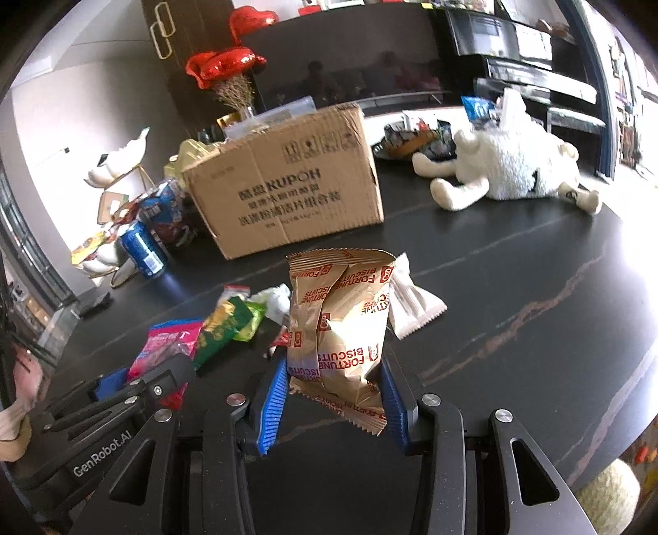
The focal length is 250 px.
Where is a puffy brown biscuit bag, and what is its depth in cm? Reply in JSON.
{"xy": [339, 303], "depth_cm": 10.1}
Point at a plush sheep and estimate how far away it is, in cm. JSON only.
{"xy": [519, 162], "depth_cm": 25.3}
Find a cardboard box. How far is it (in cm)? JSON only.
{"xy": [302, 179], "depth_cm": 27.2}
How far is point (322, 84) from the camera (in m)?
1.228
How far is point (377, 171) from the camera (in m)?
0.459
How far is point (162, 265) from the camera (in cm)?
41.0
